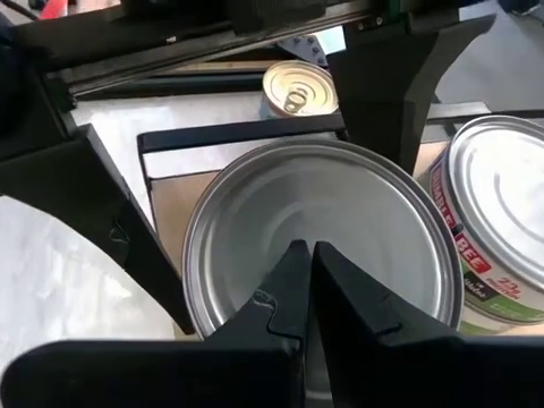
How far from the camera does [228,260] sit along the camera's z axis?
106 mm

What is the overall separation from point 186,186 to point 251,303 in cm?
11.4

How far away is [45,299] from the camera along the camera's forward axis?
0.278m

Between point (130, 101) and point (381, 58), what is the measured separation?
325mm

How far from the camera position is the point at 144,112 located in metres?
0.381

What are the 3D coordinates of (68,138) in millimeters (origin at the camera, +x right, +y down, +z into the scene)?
(-41, -13, 75)

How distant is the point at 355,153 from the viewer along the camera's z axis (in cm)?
11.9

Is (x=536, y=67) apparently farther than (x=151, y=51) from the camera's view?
Yes

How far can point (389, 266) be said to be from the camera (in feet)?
0.366

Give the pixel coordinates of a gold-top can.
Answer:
(302, 87)

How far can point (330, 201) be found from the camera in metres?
0.115

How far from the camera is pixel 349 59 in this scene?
13.3cm

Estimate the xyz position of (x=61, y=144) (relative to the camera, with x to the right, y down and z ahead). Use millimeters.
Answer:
(-42, -12, 74)

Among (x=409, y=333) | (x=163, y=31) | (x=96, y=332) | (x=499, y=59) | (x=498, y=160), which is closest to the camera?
(x=409, y=333)

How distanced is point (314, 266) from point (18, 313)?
0.269m

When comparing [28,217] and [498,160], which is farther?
[28,217]

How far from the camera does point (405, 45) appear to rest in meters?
0.113

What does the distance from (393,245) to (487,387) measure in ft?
0.262
